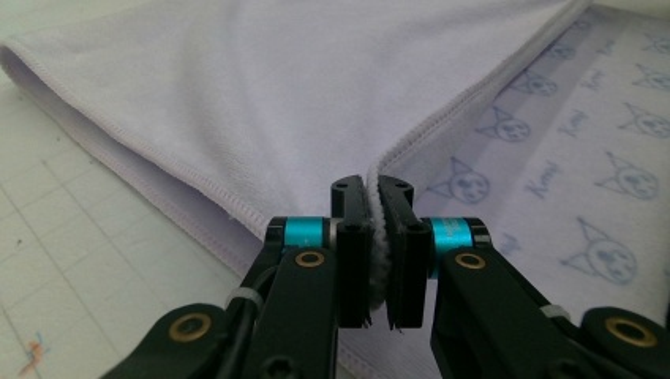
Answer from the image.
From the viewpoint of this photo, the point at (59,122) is 7.6 inches away.
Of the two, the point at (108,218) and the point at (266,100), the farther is the point at (266,100).
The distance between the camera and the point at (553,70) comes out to 9.1 inches.
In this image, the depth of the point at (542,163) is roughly 6.8 inches.
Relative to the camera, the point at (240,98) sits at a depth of 7.5 inches.
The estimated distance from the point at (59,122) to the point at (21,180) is 1.7 inches.
